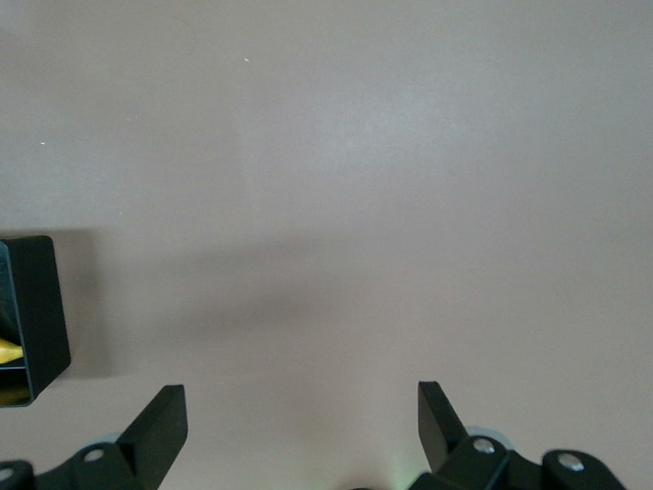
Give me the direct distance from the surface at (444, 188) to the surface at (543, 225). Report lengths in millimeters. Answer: 170 mm
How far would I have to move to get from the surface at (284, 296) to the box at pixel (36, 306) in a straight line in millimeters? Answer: 359 mm
